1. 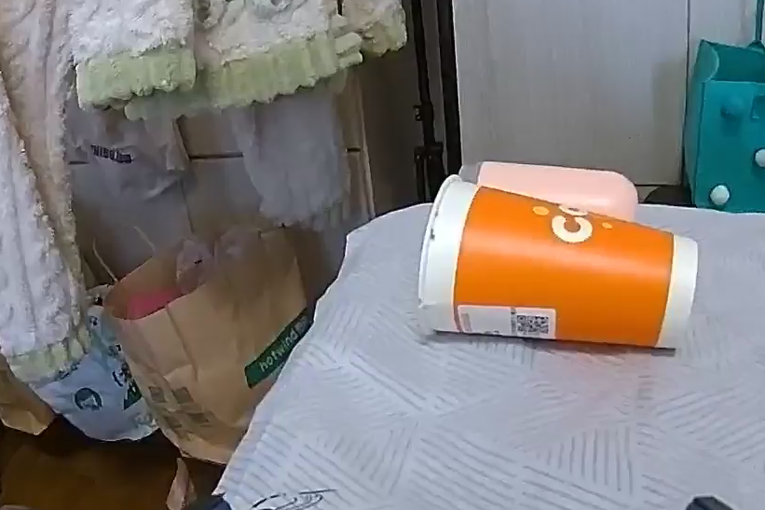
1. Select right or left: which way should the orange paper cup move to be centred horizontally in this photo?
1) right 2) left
2
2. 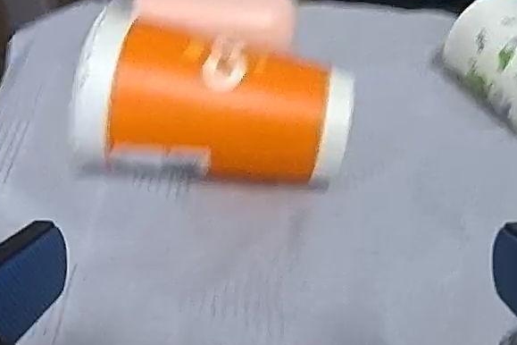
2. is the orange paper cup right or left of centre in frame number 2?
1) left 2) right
1
